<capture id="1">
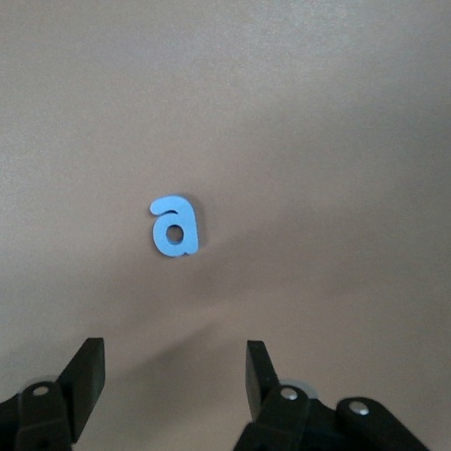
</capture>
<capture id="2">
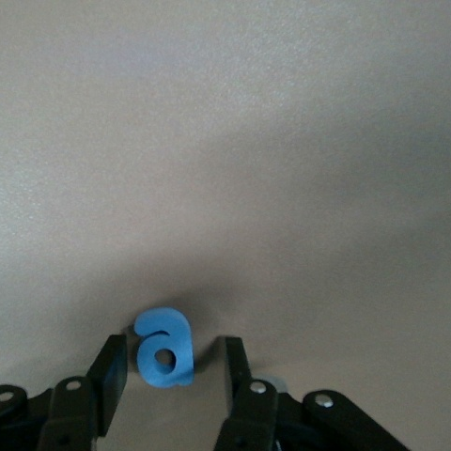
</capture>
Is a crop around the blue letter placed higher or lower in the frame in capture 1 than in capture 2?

higher

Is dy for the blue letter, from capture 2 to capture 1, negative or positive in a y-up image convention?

positive

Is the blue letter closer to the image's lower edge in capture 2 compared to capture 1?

yes

